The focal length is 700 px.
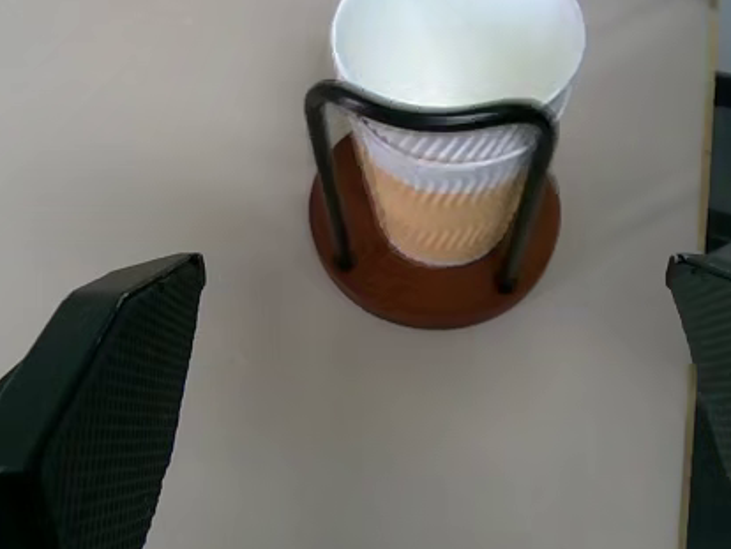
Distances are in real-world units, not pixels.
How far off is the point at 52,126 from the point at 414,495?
24.5 cm

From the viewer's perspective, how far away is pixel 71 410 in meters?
0.064

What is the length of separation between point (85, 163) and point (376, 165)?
0.171 metres

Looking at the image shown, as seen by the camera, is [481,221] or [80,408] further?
[481,221]

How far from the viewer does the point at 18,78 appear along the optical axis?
1.157ft

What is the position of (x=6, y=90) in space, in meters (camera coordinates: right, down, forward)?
(-0.185, -0.095, 0.350)

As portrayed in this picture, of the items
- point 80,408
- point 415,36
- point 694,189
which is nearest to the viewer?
point 80,408

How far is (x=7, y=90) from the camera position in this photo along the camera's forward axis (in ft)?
1.148

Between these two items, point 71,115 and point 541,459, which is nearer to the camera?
point 541,459

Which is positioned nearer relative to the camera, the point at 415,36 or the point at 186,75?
the point at 415,36

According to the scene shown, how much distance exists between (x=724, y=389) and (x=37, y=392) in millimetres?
81

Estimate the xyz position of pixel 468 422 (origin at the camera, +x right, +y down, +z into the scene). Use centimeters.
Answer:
(3.9, 5.6, 27.0)

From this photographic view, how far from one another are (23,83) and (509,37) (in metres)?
0.258

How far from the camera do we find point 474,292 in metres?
0.277

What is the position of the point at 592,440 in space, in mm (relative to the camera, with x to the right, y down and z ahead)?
(85, 62, 264)

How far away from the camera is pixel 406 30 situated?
0.747 ft

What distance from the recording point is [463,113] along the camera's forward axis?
0.180 metres

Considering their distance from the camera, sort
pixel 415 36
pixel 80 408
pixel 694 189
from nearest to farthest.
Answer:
pixel 80 408
pixel 415 36
pixel 694 189

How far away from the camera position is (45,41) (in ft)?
1.187

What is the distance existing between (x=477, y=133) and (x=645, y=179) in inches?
5.76

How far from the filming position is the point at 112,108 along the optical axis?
0.340m

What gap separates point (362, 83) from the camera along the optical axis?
0.711 ft

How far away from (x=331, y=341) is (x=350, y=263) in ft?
0.107
